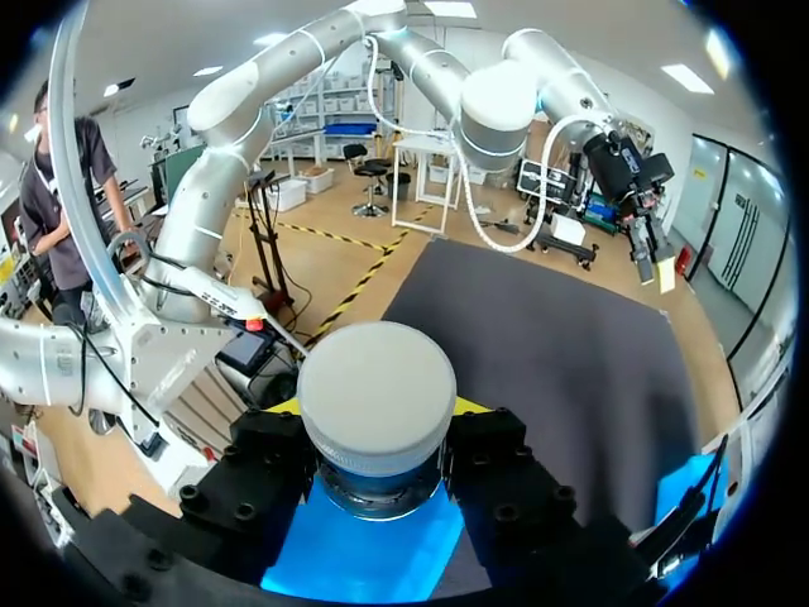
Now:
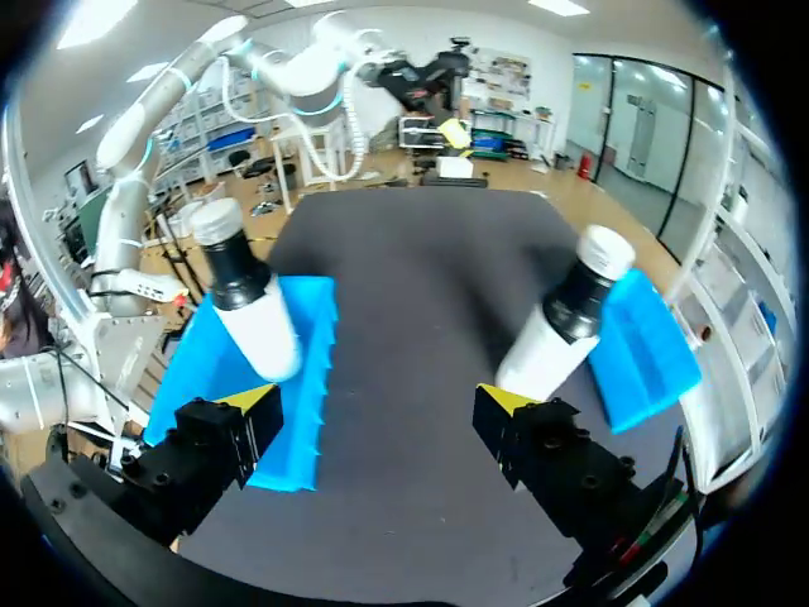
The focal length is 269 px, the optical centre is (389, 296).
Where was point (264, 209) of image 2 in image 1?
[368, 211]
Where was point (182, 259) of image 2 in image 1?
[271, 240]
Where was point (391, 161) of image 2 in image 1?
[505, 201]
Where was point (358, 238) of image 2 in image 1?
[501, 335]
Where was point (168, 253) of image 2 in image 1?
[257, 227]
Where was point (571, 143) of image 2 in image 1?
[676, 231]
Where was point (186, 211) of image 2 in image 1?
[287, 187]
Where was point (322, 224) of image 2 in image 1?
[459, 295]
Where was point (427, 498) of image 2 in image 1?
out of view
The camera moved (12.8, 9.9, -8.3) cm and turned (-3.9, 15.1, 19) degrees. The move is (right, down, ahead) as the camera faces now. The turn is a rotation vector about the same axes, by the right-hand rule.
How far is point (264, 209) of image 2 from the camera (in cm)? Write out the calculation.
Same point in image 1: (368, 211)
Lens distortion: too large to triangulate
Depth ≈ 228.7 cm
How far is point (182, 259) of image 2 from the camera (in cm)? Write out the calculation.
Same point in image 1: (271, 240)
Lens distortion: too large to triangulate
Depth ≈ 105.0 cm
